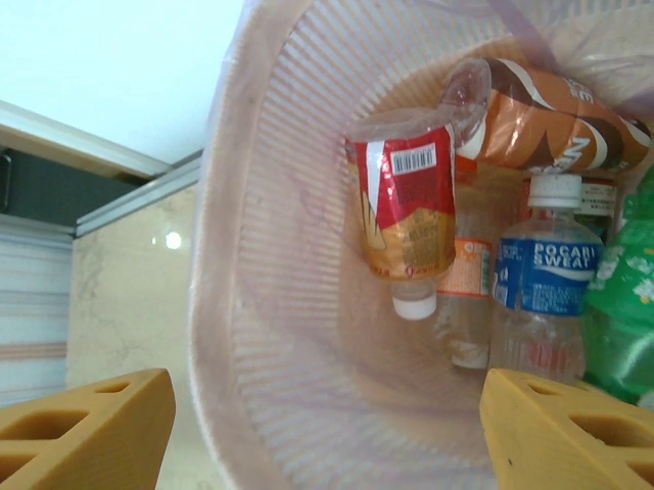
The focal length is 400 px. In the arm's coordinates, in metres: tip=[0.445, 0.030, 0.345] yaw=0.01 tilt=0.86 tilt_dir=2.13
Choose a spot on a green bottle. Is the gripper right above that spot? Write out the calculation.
Green bottle: pixel (618, 311)
Where the gripper would land: (498, 355)
Gap right in the picture ≈ 0.069 m
Gap up in the picture ≈ 0.025 m
Picture right, in the arm's axes = (cos(yaw), sin(yaw)) = (cos(0.01), sin(0.01)) = (1.000, 0.010)
Picture up, in the arm's axes = (-sin(yaw), cos(yaw)) = (-0.010, 1.000)
Move = gap right × picture right + gap up × picture up = 0.069 × (1.000, 0.010) + 0.025 × (-0.010, 1.000) = (0.069, 0.026) m
Goal = tip + move = (0.445, 0.030) + (0.069, 0.026) = (0.514, 0.056) m
Length of the move = √(0.069² + 0.026²) = 0.074 m
Lined up (within 0.02 m)? 0.074 ≥ 0.02, so no
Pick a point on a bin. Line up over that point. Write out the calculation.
Bin: pixel (323, 392)
Where the gripper would land: (498, 355)
Gap right in the picture ≈ -0.059 m
Gap up in the picture ≈ -0.013 m
Picture right, in the arm's axes = (cos(yaw), sin(yaw)) = (cos(0.01), sin(0.01)) = (1.000, 0.010)
Picture up, in the arm's axes = (-sin(yaw), cos(yaw)) = (-0.010, 1.000)
Move = gap right × picture right + gap up × picture up = -0.059 × (1.000, 0.010) + (-0.013) × (-0.010, 1.000) = (-0.059, -0.014) m
Goal = tip + move = (0.445, 0.030) + (-0.059, -0.014) = (0.386, 0.016) m
Length of the move = √((-0.059)² + (-0.014)²) = 0.061 m
Lined up before the move (within 0.02 m)? 0.061 ≥ 0.02, so no
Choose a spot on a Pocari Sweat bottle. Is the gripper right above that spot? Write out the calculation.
Pocari Sweat bottle: pixel (548, 254)
Where the gripper would land: (498, 355)
Gap right in the picture ≈ 0.040 m
Gap up in the picture ≈ 0.063 m
Picture right, in the arm's axes = (cos(yaw), sin(yaw)) = (cos(0.01), sin(0.01)) = (1.000, 0.010)
Picture up, in the arm's axes = (-sin(yaw), cos(yaw)) = (-0.010, 1.000)
Move = gap right × picture right + gap up × picture up = 0.040 × (1.000, 0.010) + 0.063 × (-0.010, 1.000) = (0.039, 0.063) m
Goal = tip + move = (0.445, 0.030) + (0.039, 0.063) = (0.484, 0.093) m
Length of the move = √(0.039² + 0.063²) = 0.074 m
Lined up (within 0.02 m)? 0.074 ≥ 0.02, so no
